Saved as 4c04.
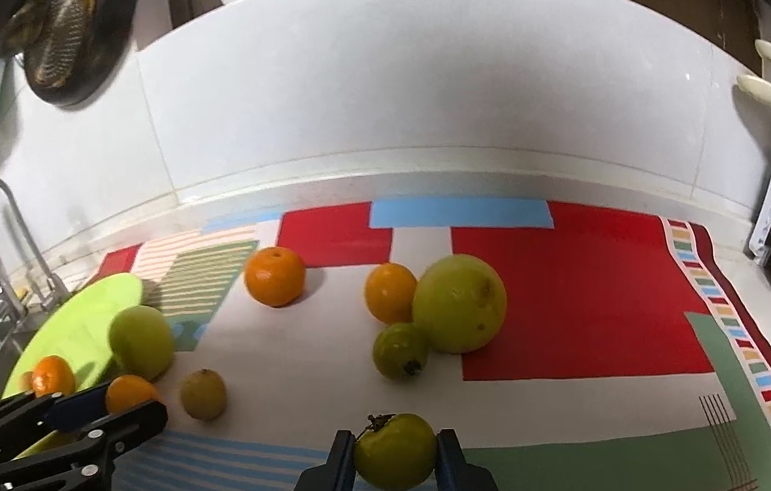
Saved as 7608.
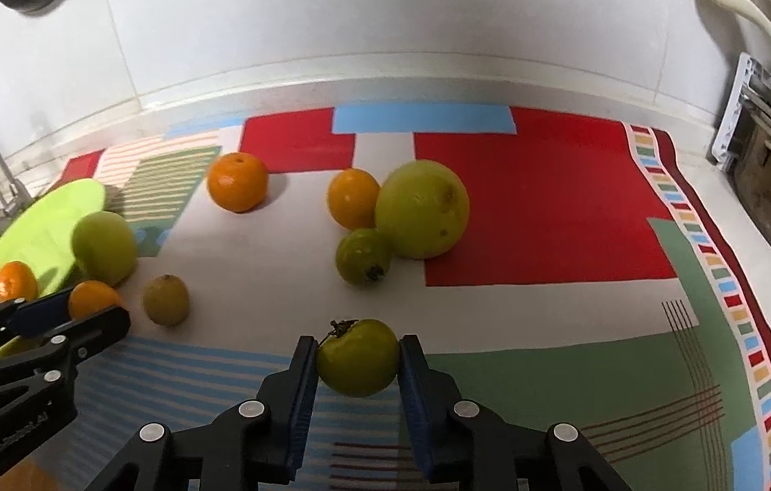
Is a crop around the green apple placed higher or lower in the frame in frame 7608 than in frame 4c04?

higher

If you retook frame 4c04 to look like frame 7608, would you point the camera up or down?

down

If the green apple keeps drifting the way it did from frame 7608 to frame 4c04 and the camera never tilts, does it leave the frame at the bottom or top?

bottom

